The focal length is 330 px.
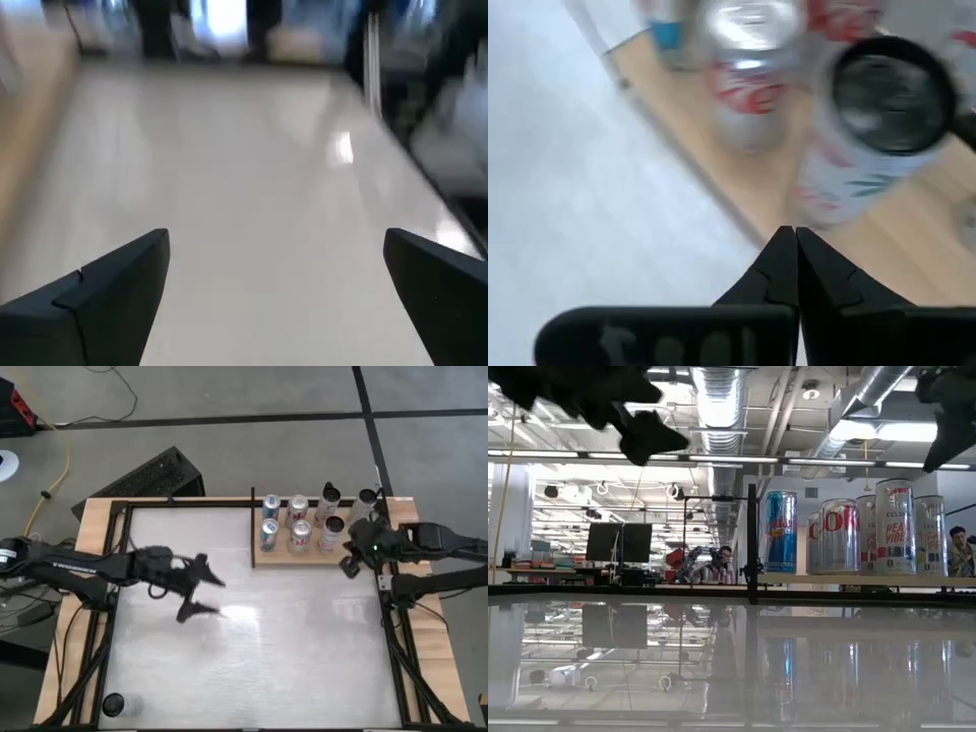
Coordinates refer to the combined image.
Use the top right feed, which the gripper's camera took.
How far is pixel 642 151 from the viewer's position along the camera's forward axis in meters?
0.34

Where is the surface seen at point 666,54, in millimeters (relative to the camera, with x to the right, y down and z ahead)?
(-56, -112, 293)

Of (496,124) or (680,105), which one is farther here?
(496,124)

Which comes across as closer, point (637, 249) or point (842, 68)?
point (842, 68)

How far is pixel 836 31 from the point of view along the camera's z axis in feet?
0.74

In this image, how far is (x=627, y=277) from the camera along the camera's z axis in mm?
296

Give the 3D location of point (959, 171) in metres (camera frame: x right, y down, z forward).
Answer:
(0.195, -0.010, 0.263)

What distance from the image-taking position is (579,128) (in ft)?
1.16

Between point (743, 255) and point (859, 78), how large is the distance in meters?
0.20

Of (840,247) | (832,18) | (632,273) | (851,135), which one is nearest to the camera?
(851,135)

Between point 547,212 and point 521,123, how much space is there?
0.347 feet

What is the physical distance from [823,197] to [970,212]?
0.500ft

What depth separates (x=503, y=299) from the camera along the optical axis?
298mm

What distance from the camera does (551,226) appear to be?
31.8 centimetres

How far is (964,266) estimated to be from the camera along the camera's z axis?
0.768 feet

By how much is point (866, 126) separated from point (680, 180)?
0.753 ft

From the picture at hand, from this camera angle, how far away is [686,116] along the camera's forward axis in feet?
0.98
